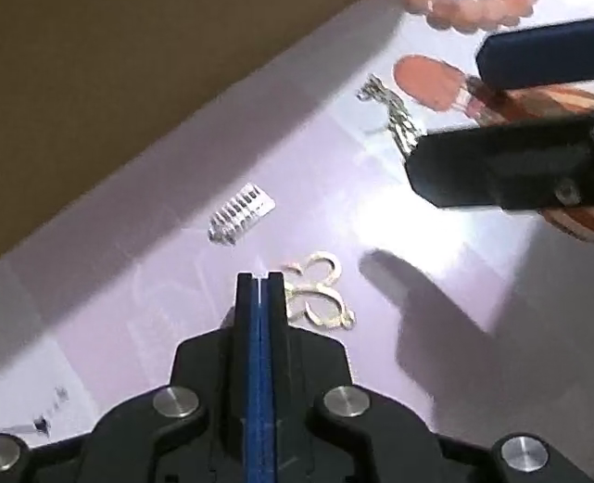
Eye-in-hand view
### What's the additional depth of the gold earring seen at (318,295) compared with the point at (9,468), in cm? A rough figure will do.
7 cm.

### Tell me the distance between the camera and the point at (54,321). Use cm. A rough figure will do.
13 cm.

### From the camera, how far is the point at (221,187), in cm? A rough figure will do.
15 cm.

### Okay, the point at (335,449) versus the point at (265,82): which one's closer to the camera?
The point at (335,449).

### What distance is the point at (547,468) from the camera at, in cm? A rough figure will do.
7 cm.

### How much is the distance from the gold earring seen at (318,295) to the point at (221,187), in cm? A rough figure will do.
4 cm.

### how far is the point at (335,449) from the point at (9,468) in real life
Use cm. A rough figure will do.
5 cm.

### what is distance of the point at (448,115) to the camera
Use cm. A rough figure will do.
16 cm.

